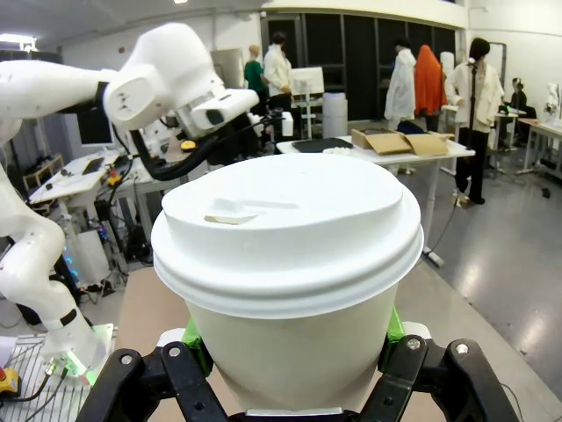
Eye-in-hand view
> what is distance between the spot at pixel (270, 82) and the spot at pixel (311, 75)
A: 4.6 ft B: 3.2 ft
B
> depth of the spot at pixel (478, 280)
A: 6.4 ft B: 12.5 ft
A
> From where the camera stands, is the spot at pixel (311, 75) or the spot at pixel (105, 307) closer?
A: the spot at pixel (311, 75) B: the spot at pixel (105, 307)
B
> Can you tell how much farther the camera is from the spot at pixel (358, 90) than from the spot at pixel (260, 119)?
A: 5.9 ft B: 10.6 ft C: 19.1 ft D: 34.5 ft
C
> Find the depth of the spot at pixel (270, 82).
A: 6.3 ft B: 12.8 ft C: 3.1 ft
B
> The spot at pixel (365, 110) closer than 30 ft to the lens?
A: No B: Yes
B
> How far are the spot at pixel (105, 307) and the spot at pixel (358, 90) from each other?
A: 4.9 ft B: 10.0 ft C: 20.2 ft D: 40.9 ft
C
